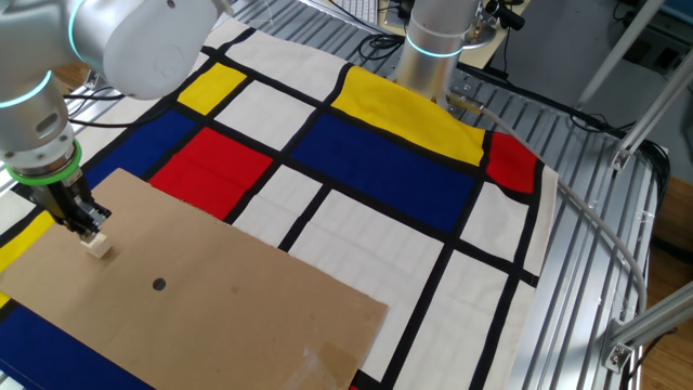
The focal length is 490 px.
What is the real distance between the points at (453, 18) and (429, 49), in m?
0.082
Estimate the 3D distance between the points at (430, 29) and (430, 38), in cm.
1.9
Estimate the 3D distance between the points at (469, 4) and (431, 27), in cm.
8.2
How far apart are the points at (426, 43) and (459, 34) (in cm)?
6.8
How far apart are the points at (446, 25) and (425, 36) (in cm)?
5.1
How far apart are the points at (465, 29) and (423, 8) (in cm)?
9.5
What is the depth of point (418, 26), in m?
0.993
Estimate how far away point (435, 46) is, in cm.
99.8
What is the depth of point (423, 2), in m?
0.958
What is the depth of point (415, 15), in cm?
99.5
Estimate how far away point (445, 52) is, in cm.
101.0
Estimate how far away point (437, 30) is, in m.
0.971
